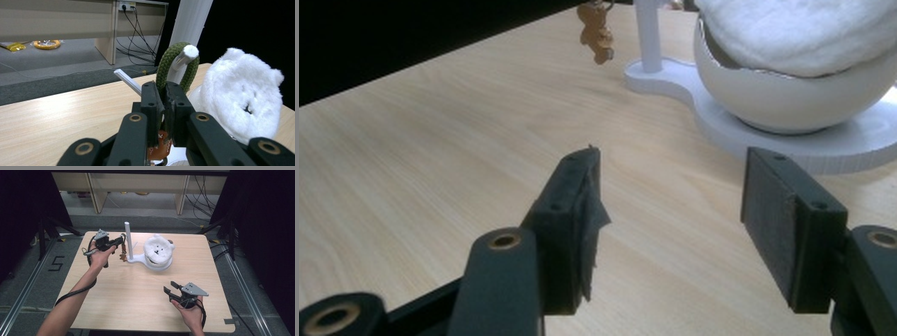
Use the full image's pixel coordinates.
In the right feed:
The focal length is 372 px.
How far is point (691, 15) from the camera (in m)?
0.552
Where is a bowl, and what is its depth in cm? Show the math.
Location: (798, 92)
Endpoints: (699, 70), (886, 94)
Size in pixels = √((886 - 699)² + (94 - 70)²) = 189 px
True size ≈ 11.4 cm
Distance from the camera = focal length × true size / size in pixels = 372 × 11.4 / 189 = 22.4 cm
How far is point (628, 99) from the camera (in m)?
0.355
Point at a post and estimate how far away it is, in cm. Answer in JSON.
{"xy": [645, 5], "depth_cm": 33.5}
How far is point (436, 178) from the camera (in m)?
0.285
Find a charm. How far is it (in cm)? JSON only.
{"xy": [594, 27], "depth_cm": 33.3}
